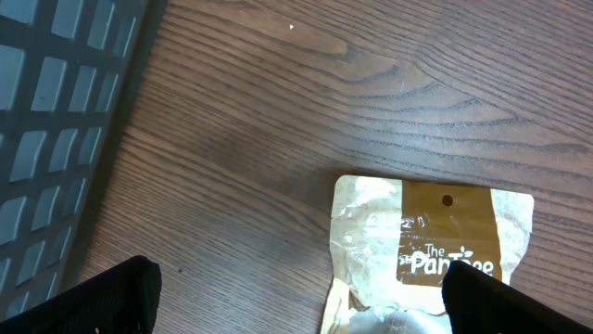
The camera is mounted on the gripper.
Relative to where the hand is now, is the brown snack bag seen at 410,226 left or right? Right.
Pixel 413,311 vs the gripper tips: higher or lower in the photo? Lower.
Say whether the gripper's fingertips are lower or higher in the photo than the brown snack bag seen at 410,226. Lower.
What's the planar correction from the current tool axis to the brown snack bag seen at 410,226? 7.2 cm to the right, 4.4 cm down.
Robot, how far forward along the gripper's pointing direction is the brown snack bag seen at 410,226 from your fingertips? Around 8.2 cm.
